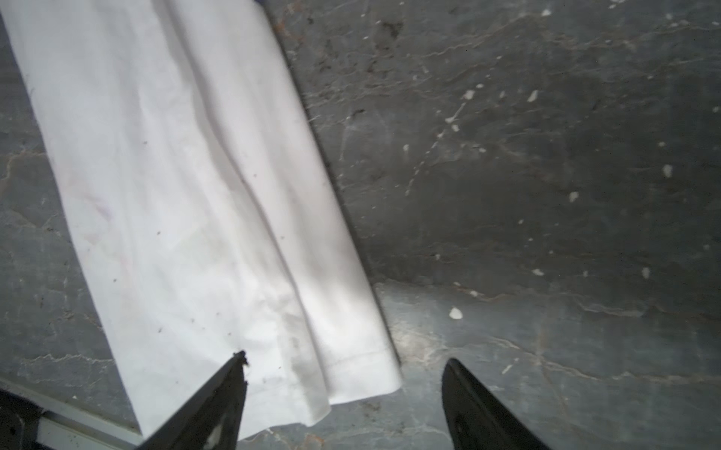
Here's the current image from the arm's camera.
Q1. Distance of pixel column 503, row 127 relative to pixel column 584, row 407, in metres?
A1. Approximately 0.172 meters

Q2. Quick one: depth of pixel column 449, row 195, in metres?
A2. Approximately 0.163 meters

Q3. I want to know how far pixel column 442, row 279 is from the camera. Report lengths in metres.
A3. Approximately 0.166 meters

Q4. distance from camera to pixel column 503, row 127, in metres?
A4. Approximately 0.156 meters

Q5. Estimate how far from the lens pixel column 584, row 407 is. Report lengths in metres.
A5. Approximately 0.158 meters

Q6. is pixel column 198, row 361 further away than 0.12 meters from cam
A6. Yes

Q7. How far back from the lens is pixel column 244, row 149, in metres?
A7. Approximately 0.176 meters

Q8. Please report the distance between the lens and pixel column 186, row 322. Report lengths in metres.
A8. Approximately 0.188 meters

